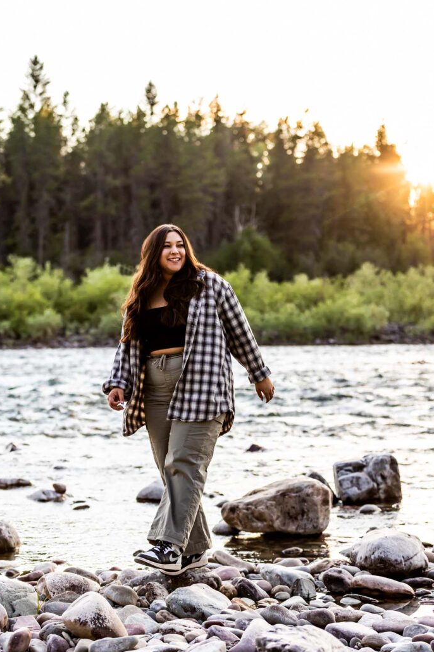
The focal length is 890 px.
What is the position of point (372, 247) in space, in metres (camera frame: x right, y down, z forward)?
(11.23, -5.65, 64.03)

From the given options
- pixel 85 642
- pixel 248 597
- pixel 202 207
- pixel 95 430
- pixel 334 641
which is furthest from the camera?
pixel 202 207

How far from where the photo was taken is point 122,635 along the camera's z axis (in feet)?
12.1

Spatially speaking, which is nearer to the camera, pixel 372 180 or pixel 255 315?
pixel 255 315

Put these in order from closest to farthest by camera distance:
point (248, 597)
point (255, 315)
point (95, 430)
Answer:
point (248, 597) < point (95, 430) < point (255, 315)

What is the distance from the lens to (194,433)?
4604 millimetres

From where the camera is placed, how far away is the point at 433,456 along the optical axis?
9193 mm

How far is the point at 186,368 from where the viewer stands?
458 centimetres

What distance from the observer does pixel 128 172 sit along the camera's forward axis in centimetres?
6163

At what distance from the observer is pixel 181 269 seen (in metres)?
4.77

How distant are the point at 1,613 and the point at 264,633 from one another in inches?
56.3

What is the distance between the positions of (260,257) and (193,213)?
5.50m

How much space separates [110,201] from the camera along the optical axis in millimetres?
60349

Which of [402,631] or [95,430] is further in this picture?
[95,430]

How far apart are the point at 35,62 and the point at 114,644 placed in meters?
66.0

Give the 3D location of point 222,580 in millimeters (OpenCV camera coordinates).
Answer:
(29, 1366, 4785)

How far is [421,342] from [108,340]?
42.2 feet

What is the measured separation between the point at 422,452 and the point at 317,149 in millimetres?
58151

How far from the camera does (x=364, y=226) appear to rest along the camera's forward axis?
66020 mm

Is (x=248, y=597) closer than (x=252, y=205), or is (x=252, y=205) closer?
(x=248, y=597)

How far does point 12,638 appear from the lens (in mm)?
3495

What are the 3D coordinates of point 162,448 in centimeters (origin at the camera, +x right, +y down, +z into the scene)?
(-29, 66, 482)

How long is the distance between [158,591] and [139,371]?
1137mm
